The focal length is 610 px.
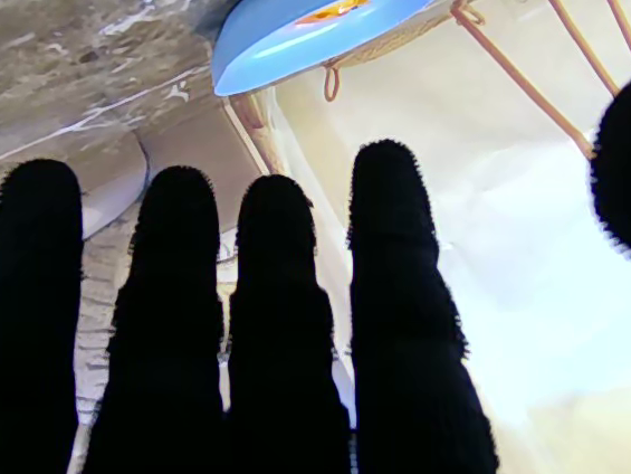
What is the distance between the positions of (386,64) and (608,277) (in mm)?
317

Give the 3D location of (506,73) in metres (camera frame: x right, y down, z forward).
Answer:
(0.207, -0.181, 0.678)

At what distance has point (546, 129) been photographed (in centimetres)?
67.6

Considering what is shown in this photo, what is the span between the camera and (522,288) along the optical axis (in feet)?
2.117

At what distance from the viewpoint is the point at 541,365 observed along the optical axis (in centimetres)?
64.0

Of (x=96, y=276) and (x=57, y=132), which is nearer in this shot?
(x=57, y=132)

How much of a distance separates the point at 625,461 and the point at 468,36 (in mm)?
455

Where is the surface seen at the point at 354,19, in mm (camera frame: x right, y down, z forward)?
(21, -118, 324)

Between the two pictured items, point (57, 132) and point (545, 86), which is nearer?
point (57, 132)

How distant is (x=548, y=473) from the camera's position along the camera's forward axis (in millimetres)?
623

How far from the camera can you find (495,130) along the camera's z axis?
0.664 metres

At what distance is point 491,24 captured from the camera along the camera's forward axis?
69.0cm

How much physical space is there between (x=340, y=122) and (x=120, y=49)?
398mm

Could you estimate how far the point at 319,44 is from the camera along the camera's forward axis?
34.7cm

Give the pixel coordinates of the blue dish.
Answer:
(343, 10)

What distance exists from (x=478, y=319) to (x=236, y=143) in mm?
294

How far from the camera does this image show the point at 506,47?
69.0 centimetres

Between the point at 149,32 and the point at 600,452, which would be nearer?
the point at 149,32
